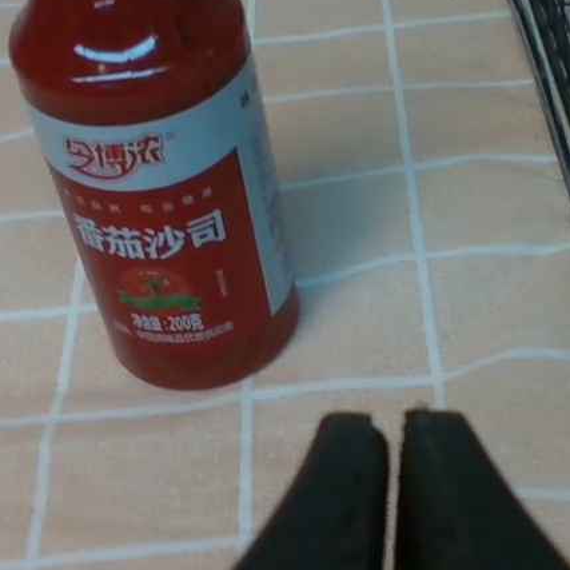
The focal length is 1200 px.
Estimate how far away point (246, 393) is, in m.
0.301
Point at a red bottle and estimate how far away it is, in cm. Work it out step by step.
Position in the image: (132, 63)
Opposite edges: (19, 80), (241, 4)
Size in the image = √((241 - 19)² + (80 - 4)²) = 235 px
Actual size ≈ 4.9 cm
Distance = focal length · actual size / size in the image = 1200 · 4.9 / 235 = 25.0 cm
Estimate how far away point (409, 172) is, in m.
0.359
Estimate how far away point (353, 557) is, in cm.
8.7
